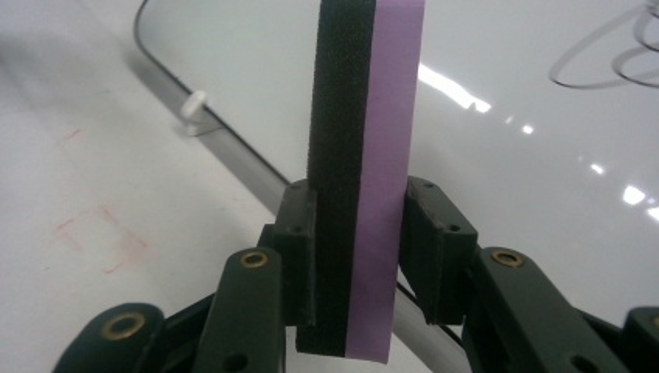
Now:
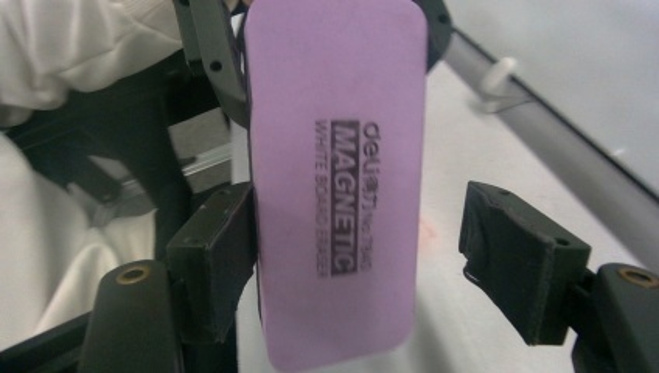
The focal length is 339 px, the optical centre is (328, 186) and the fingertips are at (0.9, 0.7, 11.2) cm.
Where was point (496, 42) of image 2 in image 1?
[190, 77]
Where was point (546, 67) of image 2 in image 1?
[227, 101]
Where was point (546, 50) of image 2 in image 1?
[226, 88]
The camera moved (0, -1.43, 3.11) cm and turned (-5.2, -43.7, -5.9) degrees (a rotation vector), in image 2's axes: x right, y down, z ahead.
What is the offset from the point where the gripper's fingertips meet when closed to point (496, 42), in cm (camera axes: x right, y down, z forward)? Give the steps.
Same point in image 1: (190, 77)
Lens distortion: small, but the parallax is too slight for a reliable depth
Depth by eye ≈ 21.5 cm
Right of the camera = (x − centre x) × depth ÷ focal length = (496 − 328) × 21.5 ÷ 339 = 10.7 cm
Down from the camera = (y − centre y) × depth ÷ focal length = (42 − 186) × 21.5 ÷ 339 = -9.1 cm
From the fingertips = (right, down, depth) − fingertips = (10.7, -9.1, 21.5) − (0.9, 0.7, 11.2) = (9.8, -9.8, 10.3) cm
Between the fingers? no
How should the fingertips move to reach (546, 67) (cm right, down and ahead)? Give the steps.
Same point in image 1: (227, 101)
Lens distortion: small, but the parallax is too slight for a reliable depth
Depth by eye ≈ 18.3 cm
Right of the camera ≈ 11.9 cm
Down from the camera ≈ -6.5 cm
From the fingertips = (right, down, depth) − fingertips = (11.9, -6.5, 18.3) − (0.9, 0.7, 11.2) = (11.0, -7.2, 7.1) cm
Between the fingers? no
